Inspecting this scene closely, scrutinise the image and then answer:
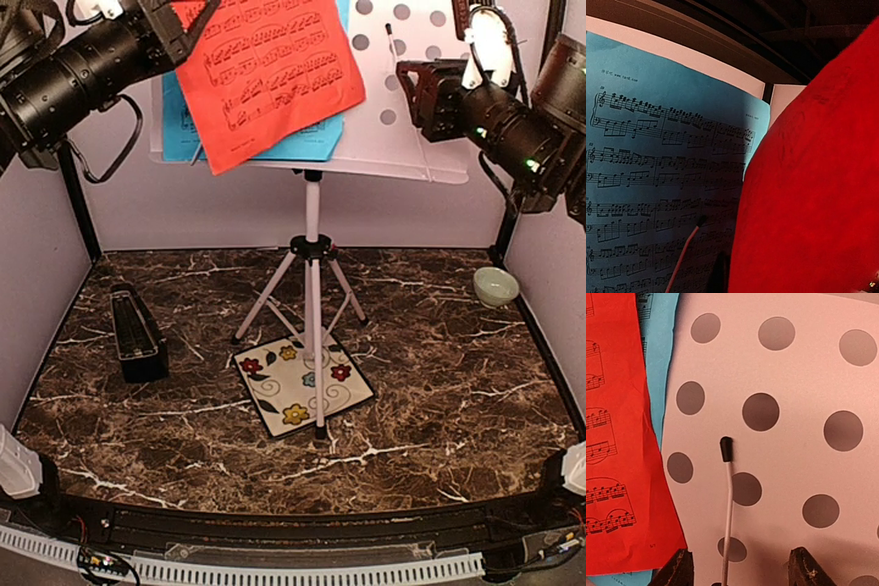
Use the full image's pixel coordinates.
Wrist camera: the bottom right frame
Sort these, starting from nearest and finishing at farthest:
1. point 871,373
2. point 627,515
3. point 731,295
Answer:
1. point 871,373
2. point 731,295
3. point 627,515

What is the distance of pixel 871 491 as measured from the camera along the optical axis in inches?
4.04

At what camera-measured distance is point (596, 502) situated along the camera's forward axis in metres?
0.14

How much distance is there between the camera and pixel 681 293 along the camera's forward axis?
13.3 cm

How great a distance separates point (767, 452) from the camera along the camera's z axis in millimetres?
121

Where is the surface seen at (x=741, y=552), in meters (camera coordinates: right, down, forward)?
(0.005, 0.069, 0.135)

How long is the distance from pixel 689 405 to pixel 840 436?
8.4 centimetres

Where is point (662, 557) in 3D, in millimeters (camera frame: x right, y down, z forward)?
(-50, 82, 147)

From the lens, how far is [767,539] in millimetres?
127

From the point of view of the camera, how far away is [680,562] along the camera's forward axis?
0.260 ft

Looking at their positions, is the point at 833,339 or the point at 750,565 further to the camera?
the point at 750,565

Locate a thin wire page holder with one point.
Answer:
(730, 500)

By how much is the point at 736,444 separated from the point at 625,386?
0.08 m

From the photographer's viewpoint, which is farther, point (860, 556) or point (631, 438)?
point (631, 438)

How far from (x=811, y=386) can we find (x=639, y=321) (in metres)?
0.12

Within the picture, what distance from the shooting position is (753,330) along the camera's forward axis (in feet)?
0.39

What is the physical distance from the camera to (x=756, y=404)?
4.75 inches

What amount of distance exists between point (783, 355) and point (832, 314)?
0.04 m
